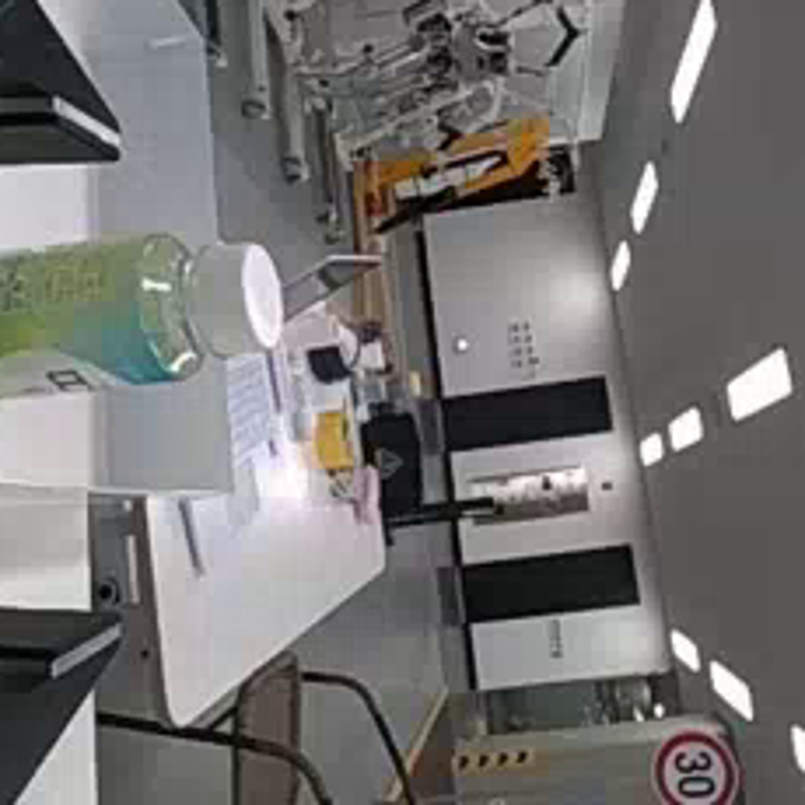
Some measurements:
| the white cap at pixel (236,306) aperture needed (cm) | 4 |
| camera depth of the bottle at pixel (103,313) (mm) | 265 |
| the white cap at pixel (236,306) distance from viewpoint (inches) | 11 |
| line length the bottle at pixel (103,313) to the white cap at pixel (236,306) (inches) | 2 |
